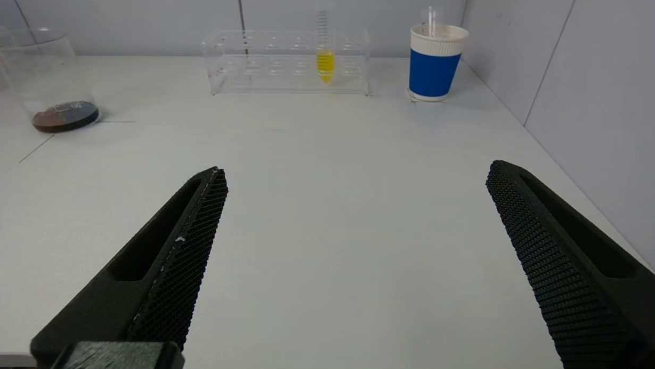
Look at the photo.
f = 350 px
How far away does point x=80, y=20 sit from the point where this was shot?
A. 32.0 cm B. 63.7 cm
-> B.
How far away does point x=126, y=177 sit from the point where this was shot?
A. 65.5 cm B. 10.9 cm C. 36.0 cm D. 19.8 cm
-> C.
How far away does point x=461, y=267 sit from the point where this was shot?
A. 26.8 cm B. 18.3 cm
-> A.
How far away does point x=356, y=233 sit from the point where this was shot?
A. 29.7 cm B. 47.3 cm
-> A.
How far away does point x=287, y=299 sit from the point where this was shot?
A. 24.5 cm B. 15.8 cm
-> A.
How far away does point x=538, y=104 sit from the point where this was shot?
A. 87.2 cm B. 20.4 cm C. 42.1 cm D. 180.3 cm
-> C.
